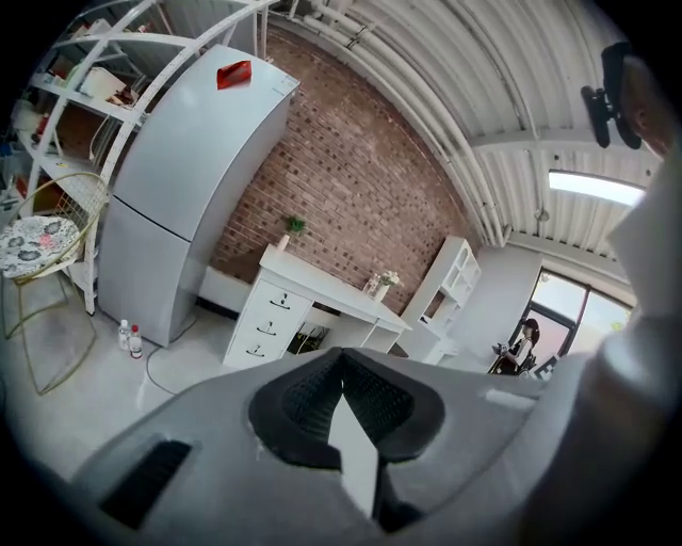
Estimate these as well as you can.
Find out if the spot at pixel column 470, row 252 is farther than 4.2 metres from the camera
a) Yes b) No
b) No

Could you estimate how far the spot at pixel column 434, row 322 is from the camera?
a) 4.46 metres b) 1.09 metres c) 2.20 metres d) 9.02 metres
c) 2.20 metres

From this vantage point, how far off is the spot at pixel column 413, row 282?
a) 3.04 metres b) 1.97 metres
b) 1.97 metres

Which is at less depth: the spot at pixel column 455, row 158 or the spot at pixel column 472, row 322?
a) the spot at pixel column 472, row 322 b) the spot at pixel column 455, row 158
b) the spot at pixel column 455, row 158

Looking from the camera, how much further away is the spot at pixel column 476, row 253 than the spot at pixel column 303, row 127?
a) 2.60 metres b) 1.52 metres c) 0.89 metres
b) 1.52 metres

